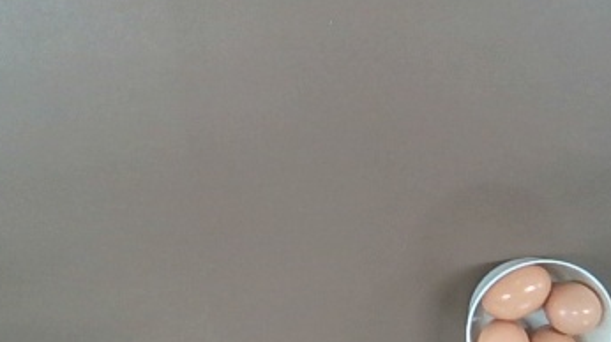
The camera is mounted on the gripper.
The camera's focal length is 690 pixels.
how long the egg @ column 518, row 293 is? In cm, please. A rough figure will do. About 6 centimetres.
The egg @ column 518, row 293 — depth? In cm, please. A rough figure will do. About 54 centimetres.
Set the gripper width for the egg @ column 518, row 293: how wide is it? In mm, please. About 36 millimetres.
